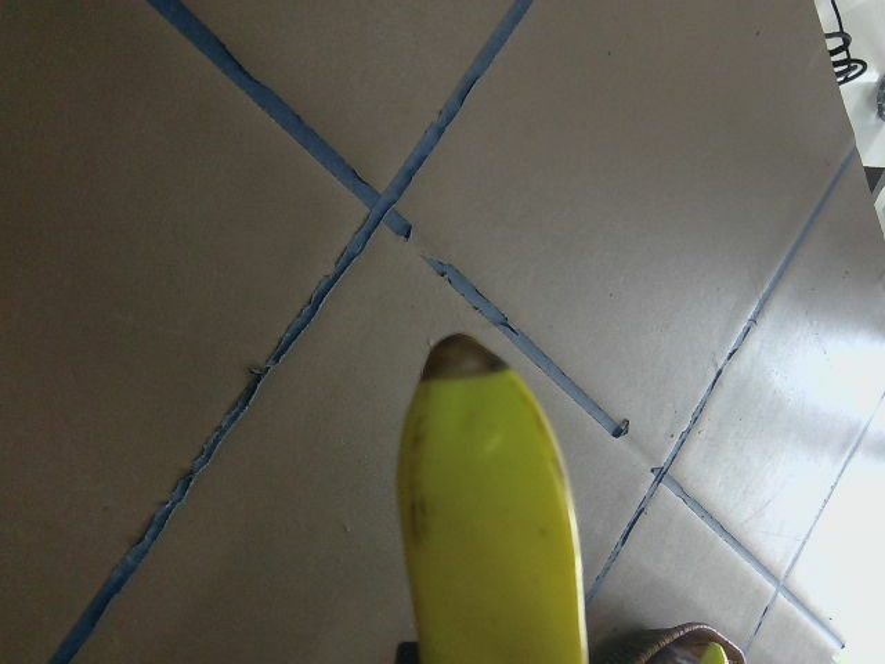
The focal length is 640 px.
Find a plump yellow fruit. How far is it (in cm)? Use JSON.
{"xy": [487, 512], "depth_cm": 11.9}
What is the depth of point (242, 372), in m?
0.331
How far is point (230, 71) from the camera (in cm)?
29.1
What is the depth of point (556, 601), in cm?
12.2
